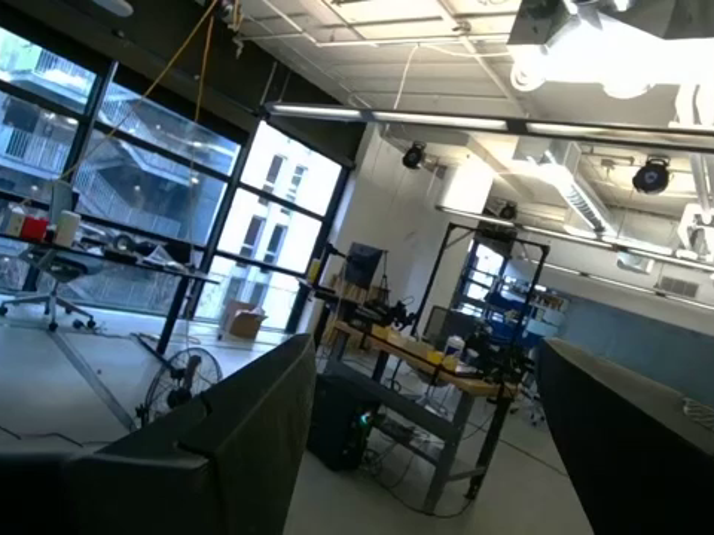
What depth would a depth sensor at the camera report for pixel <49, 404> in m? Tell me briefly. -> I'd estimate 2.73 meters.
Checking: how far is pixel <246, 85> from pixel <142, 115> in m? Tell me briefly. -> Roughly 1.02 meters.
Of pixel <365, 89> and pixel <444, 412>, which is a longer way from the camera? Tell me briefly. -> Pixel <365, 89> is further away.
What's the depth of pixel <142, 115> in this frame in m? Tell me briefly. -> Approximately 4.37 meters.
Could you tell me how far apart pixel <49, 404> and pixel <662, 57> really are in m? Tell me briefly. -> Somewhere around 3.50 meters.
How much larger is the depth of pixel <246, 85> than that of pixel <662, 57> in m? Tell me briefly. -> About 2.83 meters further away.
